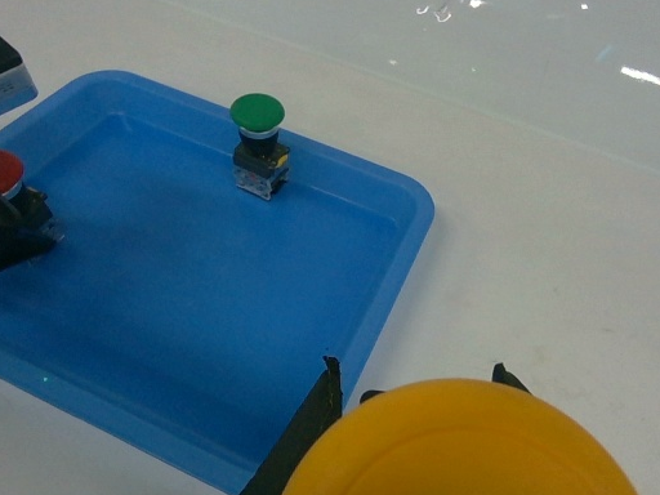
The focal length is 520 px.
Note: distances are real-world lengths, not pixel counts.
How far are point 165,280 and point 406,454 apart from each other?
325mm

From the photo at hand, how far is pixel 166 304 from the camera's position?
354mm

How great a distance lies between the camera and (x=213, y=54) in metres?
0.56

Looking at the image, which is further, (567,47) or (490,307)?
(567,47)

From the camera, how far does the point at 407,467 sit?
0.215 ft

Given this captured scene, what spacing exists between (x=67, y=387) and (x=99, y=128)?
26.1 cm

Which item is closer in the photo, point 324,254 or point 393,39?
point 324,254

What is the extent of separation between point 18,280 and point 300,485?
0.36m

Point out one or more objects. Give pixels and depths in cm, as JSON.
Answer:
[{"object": "green button", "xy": [258, 129], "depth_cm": 36.8}, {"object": "yellow button", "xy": [462, 486], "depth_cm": 6.3}, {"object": "tray", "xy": [204, 299], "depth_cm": 35.8}]

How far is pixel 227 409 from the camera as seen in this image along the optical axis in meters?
0.31

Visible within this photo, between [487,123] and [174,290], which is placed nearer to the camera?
[174,290]

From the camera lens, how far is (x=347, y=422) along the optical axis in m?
0.07

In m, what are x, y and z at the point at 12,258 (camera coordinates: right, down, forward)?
(-0.207, 0.008, 0.350)

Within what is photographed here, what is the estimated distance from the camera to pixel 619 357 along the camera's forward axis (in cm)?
35.4

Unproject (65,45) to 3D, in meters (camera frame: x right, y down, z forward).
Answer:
(-0.265, -0.203, 0.546)

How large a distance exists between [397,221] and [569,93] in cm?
24.3

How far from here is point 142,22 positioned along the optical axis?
0.59 m

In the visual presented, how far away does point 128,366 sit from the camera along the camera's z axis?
323 mm
